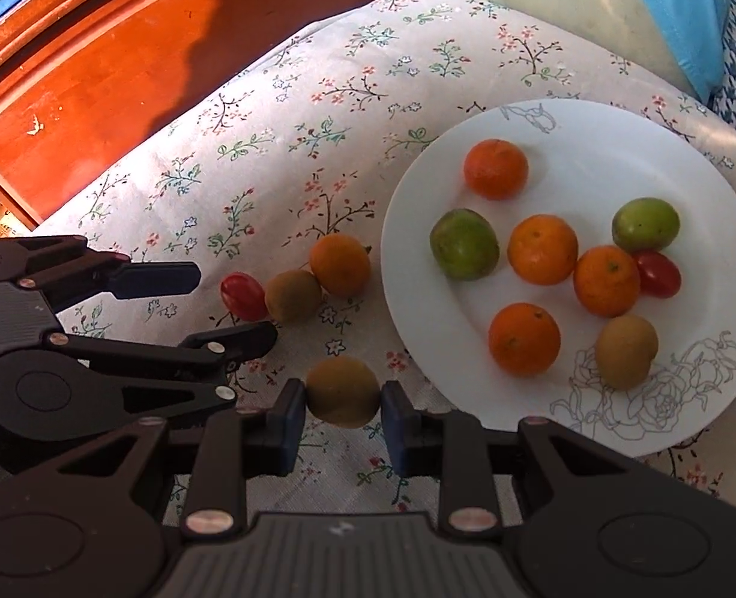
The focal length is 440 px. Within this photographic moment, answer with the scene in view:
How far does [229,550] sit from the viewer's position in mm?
50

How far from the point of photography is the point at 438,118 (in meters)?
0.27

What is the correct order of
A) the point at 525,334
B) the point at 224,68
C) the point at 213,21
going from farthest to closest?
the point at 224,68, the point at 213,21, the point at 525,334

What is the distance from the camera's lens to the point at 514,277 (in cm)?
20.1

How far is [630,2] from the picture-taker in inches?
8.58

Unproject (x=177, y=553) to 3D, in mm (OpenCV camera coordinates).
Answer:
(-25, 34, 49)

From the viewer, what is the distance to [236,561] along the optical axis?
48mm

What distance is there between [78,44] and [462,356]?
34.8 cm

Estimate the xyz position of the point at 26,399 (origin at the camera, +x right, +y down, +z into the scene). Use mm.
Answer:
(-96, 30, 97)

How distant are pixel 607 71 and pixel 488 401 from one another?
246 mm

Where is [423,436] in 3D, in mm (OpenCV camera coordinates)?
(13, 32, 99)

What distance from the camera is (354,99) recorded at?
0.976ft

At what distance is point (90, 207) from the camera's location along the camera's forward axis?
0.31 m

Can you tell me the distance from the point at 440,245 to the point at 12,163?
349 millimetres

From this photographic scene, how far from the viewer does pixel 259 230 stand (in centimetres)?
25.6

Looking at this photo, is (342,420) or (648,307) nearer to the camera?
(342,420)

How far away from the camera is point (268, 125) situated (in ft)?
1.00

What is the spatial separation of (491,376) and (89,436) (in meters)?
0.15

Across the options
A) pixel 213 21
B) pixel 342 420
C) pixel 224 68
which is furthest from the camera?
pixel 224 68

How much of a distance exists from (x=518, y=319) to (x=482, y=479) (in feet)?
0.35

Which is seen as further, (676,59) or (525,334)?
(676,59)

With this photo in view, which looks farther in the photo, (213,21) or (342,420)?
(213,21)

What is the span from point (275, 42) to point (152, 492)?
1.309 ft
